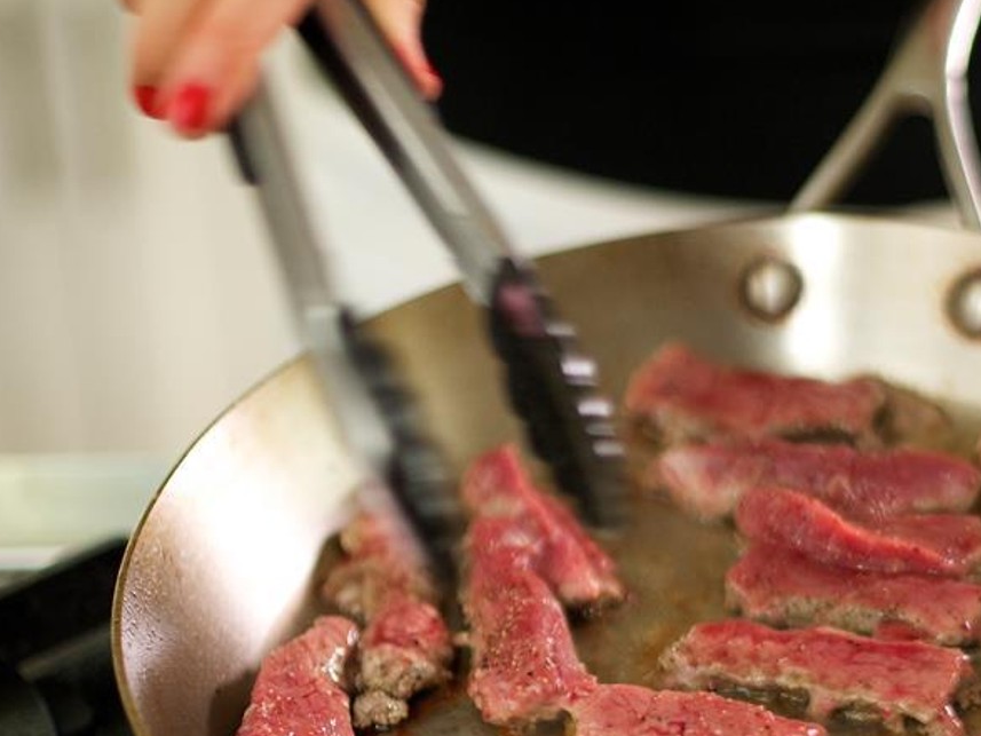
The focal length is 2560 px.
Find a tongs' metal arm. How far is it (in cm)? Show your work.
Position in the image: (341, 345)
Edge pixels: (240, 112), (453, 572)
Span in the image = √((453 - 240)² + (572 - 112)²) = 507 px
Real span ≈ 11.6 cm
Depth = focal length · real span / span in the image = 2560 · 11.6 / 507 = 58.6 cm
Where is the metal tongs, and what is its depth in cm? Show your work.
Position in the image: (483, 272)
Edge pixels: (300, 25), (595, 523)
Span in the image = √((595 - 300)² + (523 - 25)²) = 579 px
Real span ≈ 14.0 cm
Depth = focal length · real span / span in the image = 2560 · 14.0 / 579 = 61.9 cm
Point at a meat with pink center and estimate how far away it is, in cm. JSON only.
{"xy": [815, 475], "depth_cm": 69.5}
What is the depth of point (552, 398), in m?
0.637
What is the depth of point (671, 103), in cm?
77.6
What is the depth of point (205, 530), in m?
0.641
